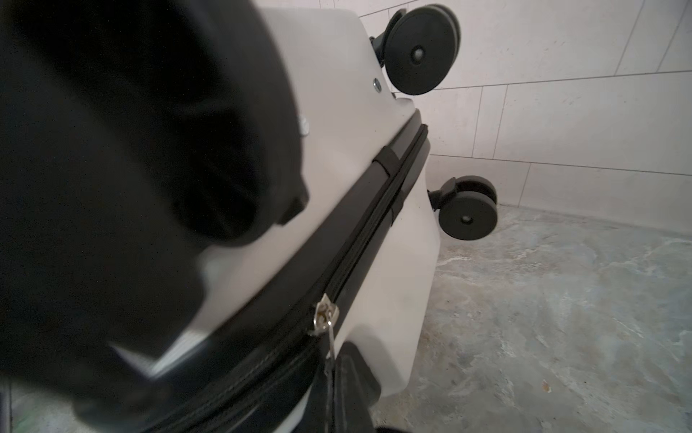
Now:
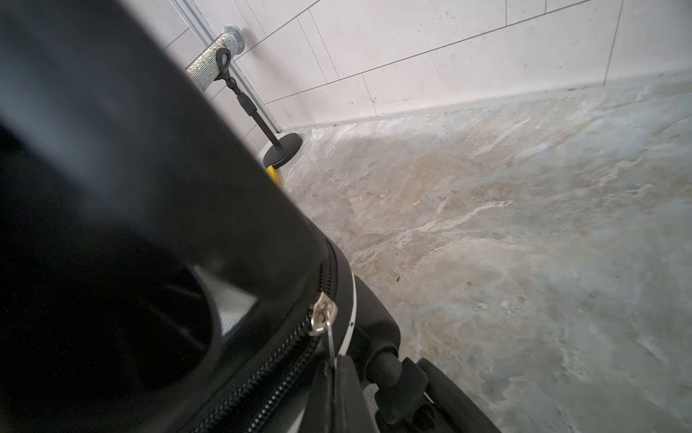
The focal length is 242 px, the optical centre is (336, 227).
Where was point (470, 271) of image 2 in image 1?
[448, 293]
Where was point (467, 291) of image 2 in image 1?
[447, 304]
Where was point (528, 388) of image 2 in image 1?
[485, 358]
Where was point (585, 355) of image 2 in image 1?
[513, 342]
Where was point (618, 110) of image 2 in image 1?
[527, 220]
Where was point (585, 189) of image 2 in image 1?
[512, 257]
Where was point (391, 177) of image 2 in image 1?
hidden
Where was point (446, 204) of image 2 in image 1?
hidden
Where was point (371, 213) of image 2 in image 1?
hidden
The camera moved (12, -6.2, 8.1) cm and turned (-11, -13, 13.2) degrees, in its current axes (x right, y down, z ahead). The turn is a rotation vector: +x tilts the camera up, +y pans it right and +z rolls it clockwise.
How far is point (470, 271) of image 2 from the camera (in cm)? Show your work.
Same point in image 1: (448, 293)
Lens distortion: small
Corrected for the turn = (448, 293) rotated by (11, 13, -13.2) degrees = (528, 214)
Parallax in x = 528 - 470 = 58 px
Pixels from centre = 528 - 336 = 192 px
Depth = (focal length * move right - pixels from centre * move ahead) / parallax = (242 * 12 - 192 * 8.1) / 58 = (2904 - 1555.2) / 58 = 1348.8 / 58 = 23.3 cm
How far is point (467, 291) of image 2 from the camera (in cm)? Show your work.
Same point in image 1: (447, 304)
Lens distortion: small
Corrected for the turn = (447, 304) rotated by (11, 13, -13.2) degrees = (529, 226)
Parallax in y = 226 - 291 = -65 px
Pixels from centre = 226 - 227 = -1 px
Depth = (focal length * move down - pixels from centre * move ahead) / parallax = (242 * (-6.2) - (-1) * 8.1) / (-65) = (-1500.4 - (-8.1)) / (-65) = -1492.3 / (-65) = 23.0 cm
